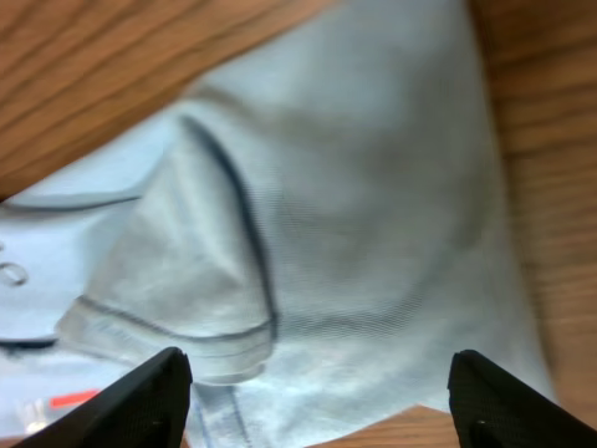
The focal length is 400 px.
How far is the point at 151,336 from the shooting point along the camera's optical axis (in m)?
0.16

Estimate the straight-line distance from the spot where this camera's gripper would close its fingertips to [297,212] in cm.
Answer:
5.8

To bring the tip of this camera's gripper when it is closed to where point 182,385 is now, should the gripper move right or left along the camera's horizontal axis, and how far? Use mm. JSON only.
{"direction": "left", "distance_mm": 31}

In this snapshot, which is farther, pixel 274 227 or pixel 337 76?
pixel 274 227

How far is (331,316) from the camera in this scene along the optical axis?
154 millimetres

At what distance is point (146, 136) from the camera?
0.15m

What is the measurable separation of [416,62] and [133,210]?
118 millimetres

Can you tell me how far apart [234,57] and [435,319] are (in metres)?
0.12

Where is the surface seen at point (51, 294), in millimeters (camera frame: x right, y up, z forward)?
(-122, -35, 206)

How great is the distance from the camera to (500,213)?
131 mm

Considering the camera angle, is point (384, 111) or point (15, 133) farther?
point (15, 133)

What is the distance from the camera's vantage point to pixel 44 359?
0.23 m

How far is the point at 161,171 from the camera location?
0.15 m

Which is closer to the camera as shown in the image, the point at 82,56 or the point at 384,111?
the point at 384,111

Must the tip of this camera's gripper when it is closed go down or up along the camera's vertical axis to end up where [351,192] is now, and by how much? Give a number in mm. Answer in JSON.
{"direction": "up", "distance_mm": 45}

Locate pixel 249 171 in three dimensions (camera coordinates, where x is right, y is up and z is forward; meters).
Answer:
(-0.016, 0.018, 0.135)

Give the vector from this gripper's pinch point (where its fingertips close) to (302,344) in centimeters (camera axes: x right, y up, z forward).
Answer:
(-0.3, -1.4, 6.9)

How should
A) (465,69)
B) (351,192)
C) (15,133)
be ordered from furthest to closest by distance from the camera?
1. (15,133)
2. (351,192)
3. (465,69)

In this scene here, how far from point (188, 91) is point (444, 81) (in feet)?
0.28

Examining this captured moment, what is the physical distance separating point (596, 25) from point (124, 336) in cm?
18.7

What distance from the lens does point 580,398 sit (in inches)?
6.65

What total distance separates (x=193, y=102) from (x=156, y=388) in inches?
3.56

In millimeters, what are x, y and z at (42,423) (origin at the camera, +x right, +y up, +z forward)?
(-193, -151, 313)

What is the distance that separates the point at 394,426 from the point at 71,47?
227 mm

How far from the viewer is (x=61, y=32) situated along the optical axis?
0.475 feet

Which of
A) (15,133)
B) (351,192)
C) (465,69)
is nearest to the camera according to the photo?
(465,69)

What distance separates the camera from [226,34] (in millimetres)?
129
